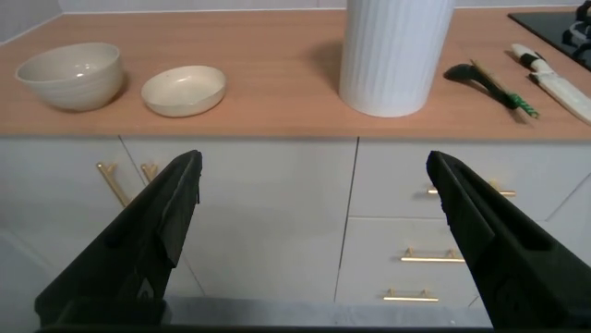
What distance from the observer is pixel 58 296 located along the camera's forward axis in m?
0.069

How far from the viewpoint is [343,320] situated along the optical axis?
0.934 meters
